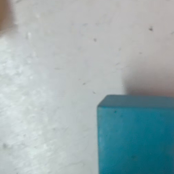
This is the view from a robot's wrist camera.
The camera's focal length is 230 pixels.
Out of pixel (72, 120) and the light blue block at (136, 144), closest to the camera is the light blue block at (136, 144).
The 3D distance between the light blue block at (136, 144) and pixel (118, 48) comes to 1.6 inches.
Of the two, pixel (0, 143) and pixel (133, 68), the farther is pixel (0, 143).
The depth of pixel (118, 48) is 4.1 inches.
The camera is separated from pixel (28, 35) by 4.4 inches.
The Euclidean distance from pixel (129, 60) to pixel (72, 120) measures 1.5 inches.
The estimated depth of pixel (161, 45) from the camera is 3.9 inches.
